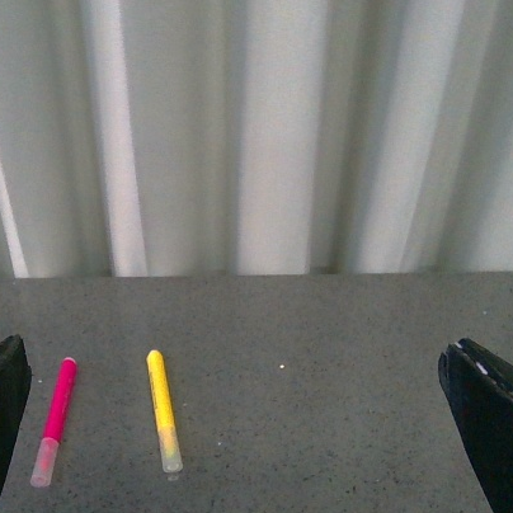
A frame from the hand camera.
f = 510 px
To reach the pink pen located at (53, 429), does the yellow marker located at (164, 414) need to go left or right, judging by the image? left
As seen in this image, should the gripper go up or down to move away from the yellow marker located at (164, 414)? up
